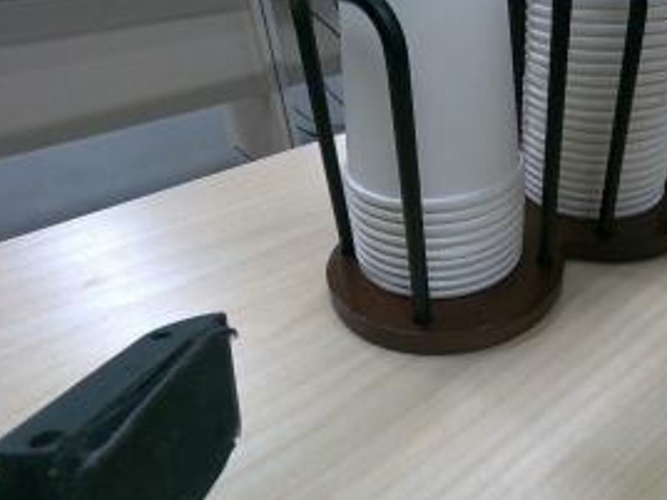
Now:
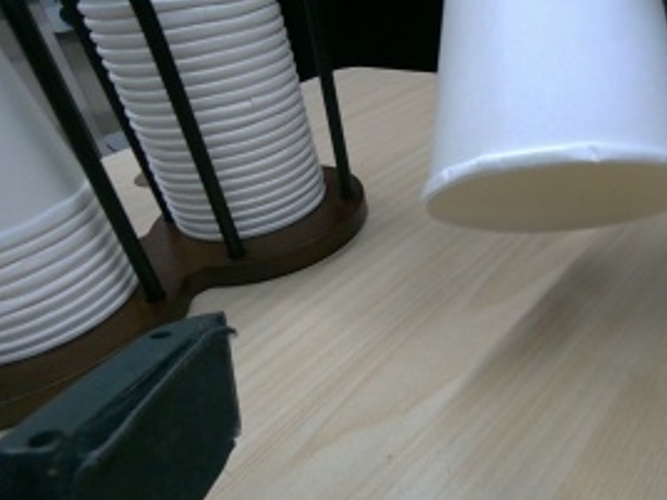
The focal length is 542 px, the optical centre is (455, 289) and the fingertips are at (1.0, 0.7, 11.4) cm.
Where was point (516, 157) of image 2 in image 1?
out of view
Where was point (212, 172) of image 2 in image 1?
[620, 155]
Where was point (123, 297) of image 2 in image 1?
[518, 257]
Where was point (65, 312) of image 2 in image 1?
[491, 264]
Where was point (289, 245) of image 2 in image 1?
[644, 231]
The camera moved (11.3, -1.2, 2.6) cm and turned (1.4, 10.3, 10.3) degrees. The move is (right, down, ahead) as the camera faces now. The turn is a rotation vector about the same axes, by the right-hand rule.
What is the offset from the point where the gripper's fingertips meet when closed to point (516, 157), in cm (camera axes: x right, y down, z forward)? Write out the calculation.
In image 1: out of view, so can't triangulate
Depth ≈ 12.6 cm
Right of the camera = (x − centre x) × depth / focal length = (516 − 455) × 12.6 / 542 = 1.4 cm
Down from the camera = (y − centre y) × depth / focal length = (157 − 289) × 12.6 / 542 = -3.1 cm
From the fingertips = (right, down, depth) − fingertips = (1.4, -3.1, 12.6) − (1.0, 0.7, 11.4) = (0.4, -3.8, 1.2) cm
Would the fingertips close on that exact spot? no
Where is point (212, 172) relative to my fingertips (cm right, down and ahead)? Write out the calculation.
In image 1: (620, 155)
Lens distortion: small
Corrected for the turn = (620, 155) rotated by (-1.4, -10.3, -10.3) degrees = (494, 155)
Shift in x = 494 − 212 = 282 px
Pixels from centre = 494 − 455 = 39 px
Depth = (focal length × move right − pixels from centre × move ahead) / shift = (542 × 11.3 − 39 × 2.6) / 282 = (6124.6 − 101.4) / 282 = 6023.2 / 282 = 21.4 cm
Right of the camera = (x − centre x) × depth / focal length = (212 − 455) × 21.4 / 542 = -9.6 cm
Down from the camera = (y − centre y) × depth / focal length = (172 − 289) × 21.4 / 542 = -4.6 cm
From the fingertips = (right, down, depth) − fingertips = (-9.6, -4.6, 21.4) − (1.0, 0.7, 11.4) = (-10.6, -5.3, 10.0) cm
Would the fingertips close on that exact spot? no
